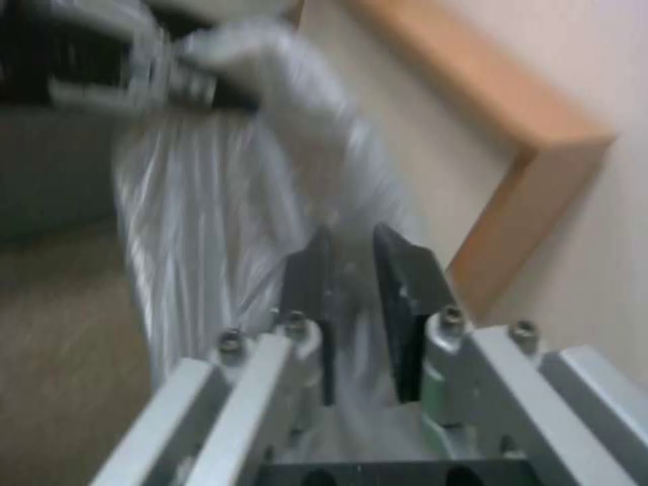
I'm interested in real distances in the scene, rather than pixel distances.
est. distance pixel (550, 154) to pixel (422, 123) = 131 millimetres
estimated depth of pixel (605, 232) = 511 millimetres
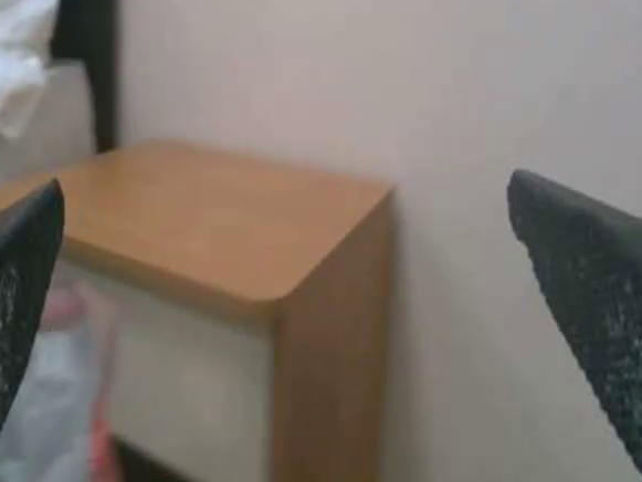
est. distance pixel (252, 163) to pixel (230, 51) = 130 millimetres
estimated depth of pixel (252, 163) = 756 millimetres
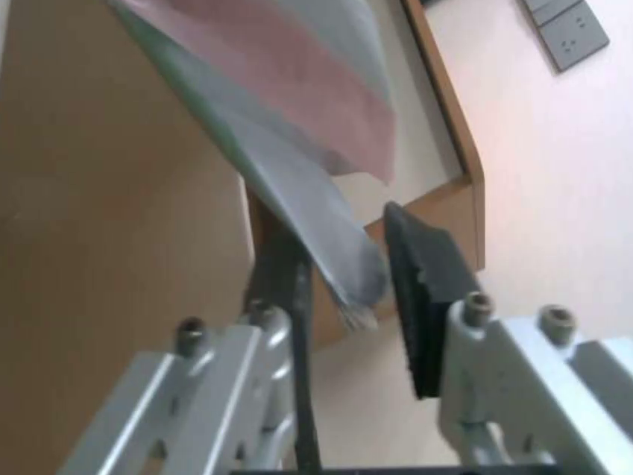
est. distance pixel (572, 124) to pixel (463, 156) = 428 millimetres
estimated depth of pixel (426, 201) = 405 millimetres
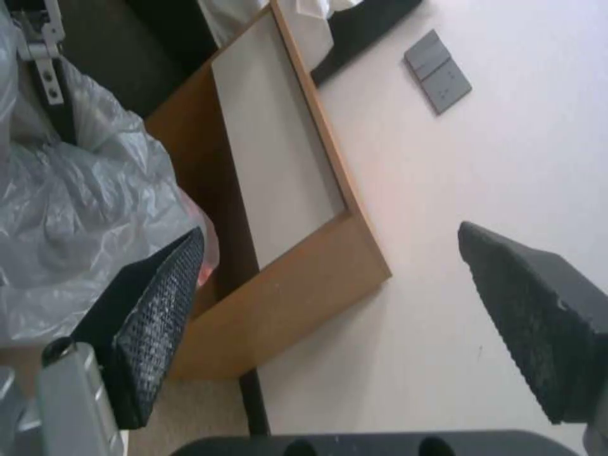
est. distance pixel (272, 181) to pixel (461, 105) = 526 millimetres
estimated depth of pixel (537, 205) = 632 millimetres
